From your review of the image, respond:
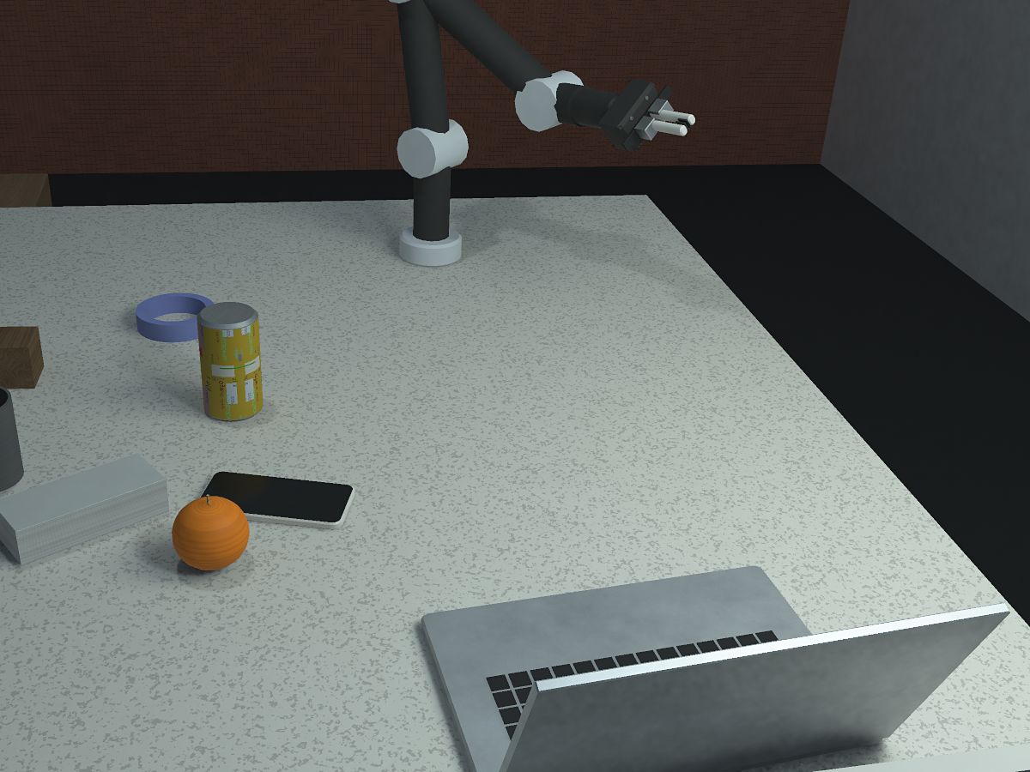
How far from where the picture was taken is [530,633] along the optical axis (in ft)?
3.404

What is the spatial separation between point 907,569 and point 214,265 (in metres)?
1.051

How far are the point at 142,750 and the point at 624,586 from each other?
0.441 m

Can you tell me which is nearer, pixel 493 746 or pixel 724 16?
pixel 493 746

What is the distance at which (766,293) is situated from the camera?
3.995 metres

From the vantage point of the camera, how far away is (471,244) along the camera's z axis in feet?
6.076

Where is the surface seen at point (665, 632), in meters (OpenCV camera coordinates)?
(0.132, 0.217, 1.049)

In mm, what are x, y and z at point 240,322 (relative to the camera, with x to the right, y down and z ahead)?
(-297, -69, 1293)

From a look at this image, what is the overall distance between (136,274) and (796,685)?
1.189 meters

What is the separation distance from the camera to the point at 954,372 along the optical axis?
11.668 feet

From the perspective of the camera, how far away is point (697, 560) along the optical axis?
1.164 m

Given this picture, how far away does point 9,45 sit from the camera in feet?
14.364

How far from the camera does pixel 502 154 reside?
16.313ft

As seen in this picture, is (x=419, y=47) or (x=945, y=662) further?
(x=419, y=47)

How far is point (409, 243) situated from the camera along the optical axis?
1.754 meters

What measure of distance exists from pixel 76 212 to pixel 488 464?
95.0 centimetres

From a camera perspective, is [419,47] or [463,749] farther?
[419,47]

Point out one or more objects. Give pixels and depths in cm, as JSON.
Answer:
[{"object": "can", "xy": [230, 361], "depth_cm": 130.4}]
